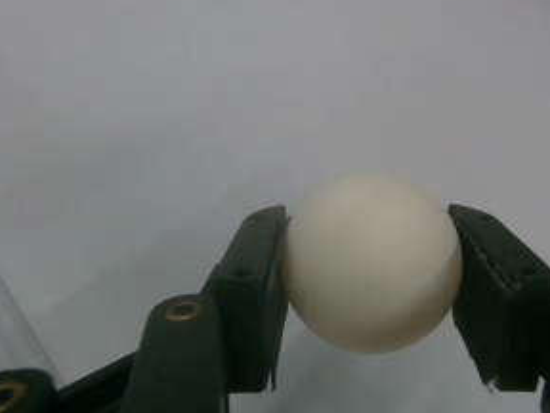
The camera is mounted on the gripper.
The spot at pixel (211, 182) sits 17.7 centimeters from the camera.
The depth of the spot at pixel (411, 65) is 23.0 centimeters.
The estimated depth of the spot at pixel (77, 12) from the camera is 22.0 centimeters.
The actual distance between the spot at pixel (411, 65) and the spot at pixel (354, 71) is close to 3.7 centimeters.
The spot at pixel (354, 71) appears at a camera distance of 22.1 centimeters.
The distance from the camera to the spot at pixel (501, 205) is 18.6 centimeters.
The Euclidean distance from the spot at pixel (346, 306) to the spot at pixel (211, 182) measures 11.6 centimeters.
